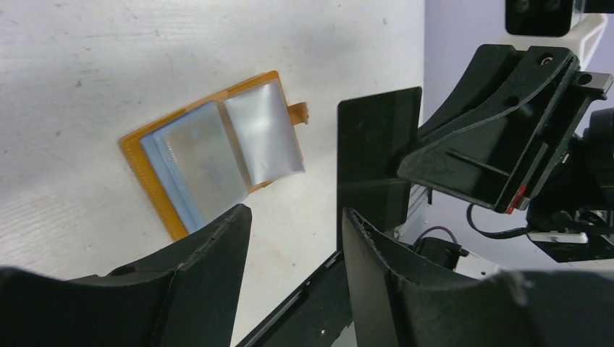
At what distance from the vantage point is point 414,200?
73.6 cm

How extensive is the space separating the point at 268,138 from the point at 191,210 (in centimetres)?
9.7

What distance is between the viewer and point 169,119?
0.799 feet

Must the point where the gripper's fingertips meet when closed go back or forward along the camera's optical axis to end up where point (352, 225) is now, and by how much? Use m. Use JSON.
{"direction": "back", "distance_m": 0.032}

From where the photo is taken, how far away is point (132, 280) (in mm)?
60

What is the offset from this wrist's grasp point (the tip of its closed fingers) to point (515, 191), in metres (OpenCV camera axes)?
(0.134, -0.008, 0.041)

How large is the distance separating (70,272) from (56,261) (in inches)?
0.50

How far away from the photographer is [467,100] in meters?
0.191

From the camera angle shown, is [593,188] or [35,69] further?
[593,188]

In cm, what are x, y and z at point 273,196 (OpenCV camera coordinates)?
(-3.6, 2.2, 35.6)

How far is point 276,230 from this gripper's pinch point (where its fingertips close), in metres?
0.226

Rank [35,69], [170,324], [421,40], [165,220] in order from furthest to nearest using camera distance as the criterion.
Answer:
[421,40] > [165,220] > [35,69] > [170,324]

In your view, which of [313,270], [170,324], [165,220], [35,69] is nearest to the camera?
[170,324]

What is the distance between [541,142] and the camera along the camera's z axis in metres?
0.184

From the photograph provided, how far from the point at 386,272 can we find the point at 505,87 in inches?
6.55

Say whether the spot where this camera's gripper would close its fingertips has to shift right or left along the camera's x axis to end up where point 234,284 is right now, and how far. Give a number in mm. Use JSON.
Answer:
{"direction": "left", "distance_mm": 23}

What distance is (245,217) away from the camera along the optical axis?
14.1 cm

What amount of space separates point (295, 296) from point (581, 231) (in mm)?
313

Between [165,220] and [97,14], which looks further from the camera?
[165,220]

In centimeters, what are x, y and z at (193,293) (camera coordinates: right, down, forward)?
(-2.8, 2.9, 7.9)

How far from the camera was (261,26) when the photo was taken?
306mm

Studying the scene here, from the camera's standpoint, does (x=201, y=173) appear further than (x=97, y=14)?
Yes

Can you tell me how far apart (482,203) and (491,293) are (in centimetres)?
18.1

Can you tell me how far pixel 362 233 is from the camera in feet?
0.345

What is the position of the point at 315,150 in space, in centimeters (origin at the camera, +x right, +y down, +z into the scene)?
(1.3, -3.4, 40.4)

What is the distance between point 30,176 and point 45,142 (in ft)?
0.070

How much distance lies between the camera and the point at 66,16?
0.187 metres
